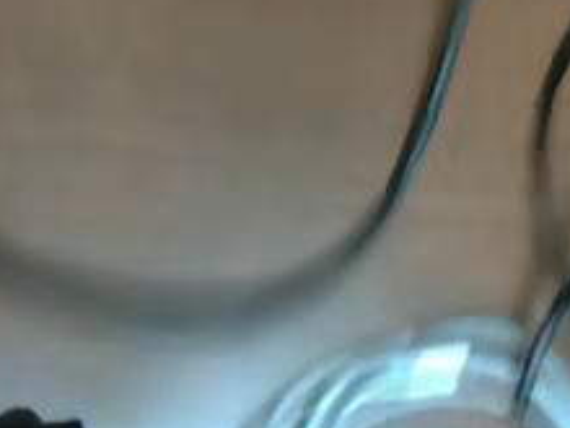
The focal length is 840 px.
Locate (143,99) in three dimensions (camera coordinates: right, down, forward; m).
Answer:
(-0.040, -0.033, 0.248)

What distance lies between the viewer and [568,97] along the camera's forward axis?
0.839ft

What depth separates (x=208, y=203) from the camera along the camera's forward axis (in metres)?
0.255

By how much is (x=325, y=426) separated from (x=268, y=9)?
13.0 cm

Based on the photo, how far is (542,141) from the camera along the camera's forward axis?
0.258 m

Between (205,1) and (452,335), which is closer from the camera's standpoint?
(205,1)

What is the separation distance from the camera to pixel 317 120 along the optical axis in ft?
0.827

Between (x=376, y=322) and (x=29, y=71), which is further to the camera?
(x=376, y=322)

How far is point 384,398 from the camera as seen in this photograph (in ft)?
0.885

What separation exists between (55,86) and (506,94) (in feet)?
0.436

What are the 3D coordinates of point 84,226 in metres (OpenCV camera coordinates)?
(-0.057, 0.003, 0.254)

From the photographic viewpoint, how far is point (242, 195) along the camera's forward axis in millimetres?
255

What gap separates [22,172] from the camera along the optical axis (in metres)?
0.250

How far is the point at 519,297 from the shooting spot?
267mm

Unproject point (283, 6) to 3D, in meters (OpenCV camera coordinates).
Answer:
(0.000, -0.061, 0.245)

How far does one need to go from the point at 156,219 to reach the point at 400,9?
9.5cm

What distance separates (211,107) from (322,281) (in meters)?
0.063

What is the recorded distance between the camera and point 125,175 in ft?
0.826

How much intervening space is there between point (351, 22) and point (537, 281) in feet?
0.335

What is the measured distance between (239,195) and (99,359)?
64mm

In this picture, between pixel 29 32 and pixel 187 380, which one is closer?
pixel 29 32
